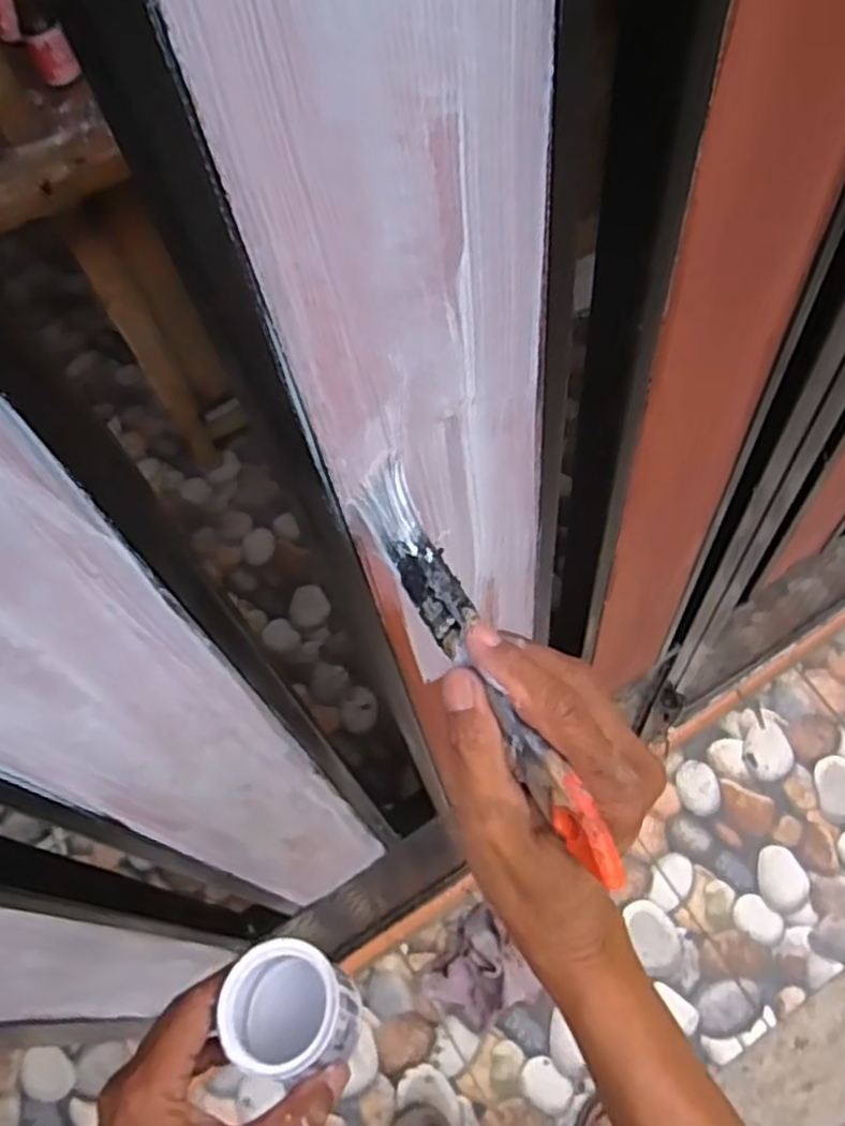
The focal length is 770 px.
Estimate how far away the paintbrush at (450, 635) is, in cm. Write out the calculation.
Opposite edges: (371, 475), (609, 892)
Physical span across the view ≈ 17.7 cm
Span in the image = sqrt((609 - 371)^2 + (892 - 475)^2) = 480 px
Depth = focal length * physical span / span in the image = 770 * 17.7 / 480 = 28.4 cm
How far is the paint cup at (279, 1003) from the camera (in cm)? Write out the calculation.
Opposite edges: (288, 937), (288, 1087)
Physical span across the view ≈ 7.3 cm
Span in the image = 1087 - 937 = 150 px
Depth = focal length * physical span / span in the image = 770 * 7.3 / 150 = 37.5 cm
